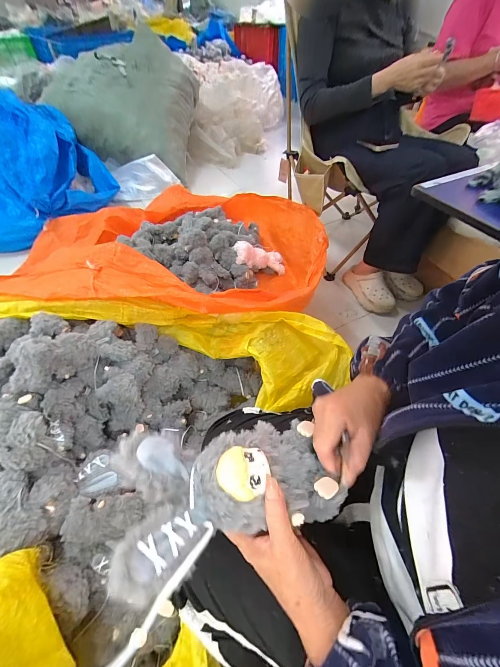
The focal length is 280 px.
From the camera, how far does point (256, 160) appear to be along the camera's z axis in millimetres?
2048

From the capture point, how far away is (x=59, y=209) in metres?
1.27

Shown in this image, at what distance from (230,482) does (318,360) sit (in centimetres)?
49.0

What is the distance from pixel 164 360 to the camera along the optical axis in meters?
0.78

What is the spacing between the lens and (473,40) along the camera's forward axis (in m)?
1.05

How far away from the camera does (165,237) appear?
1248 millimetres

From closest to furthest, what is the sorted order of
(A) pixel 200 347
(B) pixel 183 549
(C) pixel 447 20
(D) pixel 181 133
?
(B) pixel 183 549
(A) pixel 200 347
(C) pixel 447 20
(D) pixel 181 133

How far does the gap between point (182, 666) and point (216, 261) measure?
105.4 centimetres

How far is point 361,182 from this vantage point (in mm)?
873

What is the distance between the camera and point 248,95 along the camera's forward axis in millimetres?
2064

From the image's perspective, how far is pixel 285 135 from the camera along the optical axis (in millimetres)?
2311

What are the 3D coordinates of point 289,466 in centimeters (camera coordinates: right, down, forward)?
(4.2, 14.3, 30.4)

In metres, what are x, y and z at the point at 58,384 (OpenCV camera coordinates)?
(-0.422, 0.112, 0.625)

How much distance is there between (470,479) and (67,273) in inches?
34.20

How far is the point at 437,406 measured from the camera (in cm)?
22.5

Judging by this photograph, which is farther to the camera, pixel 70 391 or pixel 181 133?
pixel 181 133

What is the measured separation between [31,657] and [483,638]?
0.59 m

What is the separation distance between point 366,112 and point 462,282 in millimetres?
766

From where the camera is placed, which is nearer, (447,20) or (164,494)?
(164,494)

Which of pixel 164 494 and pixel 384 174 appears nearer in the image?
pixel 164 494

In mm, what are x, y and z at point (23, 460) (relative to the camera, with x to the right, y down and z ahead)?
(-433, 242, 541)

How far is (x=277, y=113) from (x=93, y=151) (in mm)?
1600

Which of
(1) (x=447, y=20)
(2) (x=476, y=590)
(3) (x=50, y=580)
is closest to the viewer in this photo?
(2) (x=476, y=590)
